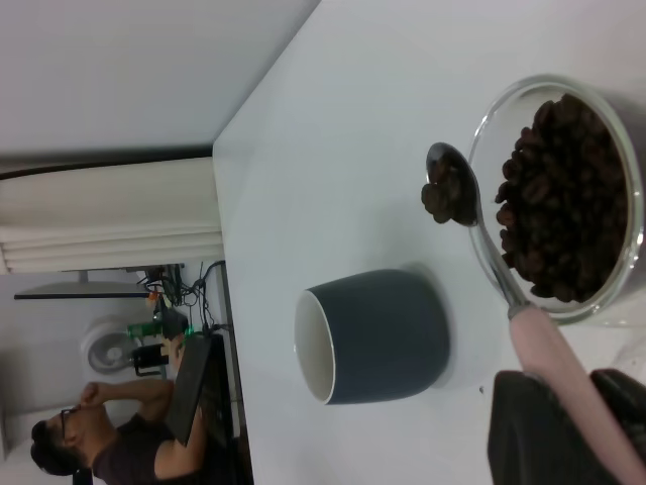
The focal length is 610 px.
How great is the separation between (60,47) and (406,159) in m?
0.399

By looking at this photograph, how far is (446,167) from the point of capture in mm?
192

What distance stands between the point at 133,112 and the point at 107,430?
170.8cm

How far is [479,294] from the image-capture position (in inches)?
15.29

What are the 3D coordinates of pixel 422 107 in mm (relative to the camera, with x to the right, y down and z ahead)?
(72, -97, 426)

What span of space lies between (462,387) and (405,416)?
3.83 inches

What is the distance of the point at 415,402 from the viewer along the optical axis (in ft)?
1.581

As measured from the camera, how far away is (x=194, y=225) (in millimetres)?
1026

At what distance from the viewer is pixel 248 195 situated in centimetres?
85.6

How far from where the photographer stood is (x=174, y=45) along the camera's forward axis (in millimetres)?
648

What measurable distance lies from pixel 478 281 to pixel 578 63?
0.474 feet

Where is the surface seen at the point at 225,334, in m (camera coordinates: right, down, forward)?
(-0.225, 0.212, 1.499)

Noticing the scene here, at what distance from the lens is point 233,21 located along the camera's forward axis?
1.991 ft

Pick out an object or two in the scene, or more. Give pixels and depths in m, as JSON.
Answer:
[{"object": "person", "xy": [96, 440], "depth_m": 2.185}, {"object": "fan", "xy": [106, 345], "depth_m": 2.853}]

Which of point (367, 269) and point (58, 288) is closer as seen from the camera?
point (367, 269)

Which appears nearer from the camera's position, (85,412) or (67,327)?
(85,412)

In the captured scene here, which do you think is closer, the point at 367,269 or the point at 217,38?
the point at 367,269

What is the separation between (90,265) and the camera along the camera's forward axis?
3.349ft
